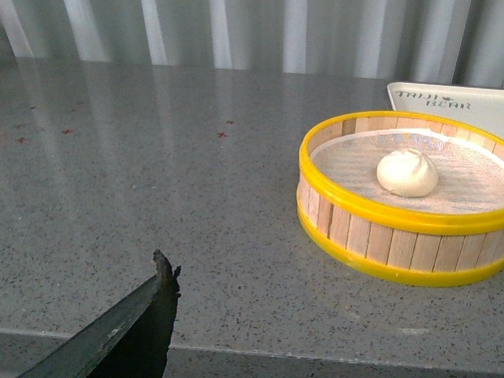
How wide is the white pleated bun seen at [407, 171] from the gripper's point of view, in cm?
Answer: 5.6 cm
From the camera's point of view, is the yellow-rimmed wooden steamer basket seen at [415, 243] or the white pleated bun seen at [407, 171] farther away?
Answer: the white pleated bun
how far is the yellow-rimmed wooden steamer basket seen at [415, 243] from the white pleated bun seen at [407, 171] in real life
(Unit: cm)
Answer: 9.2 cm
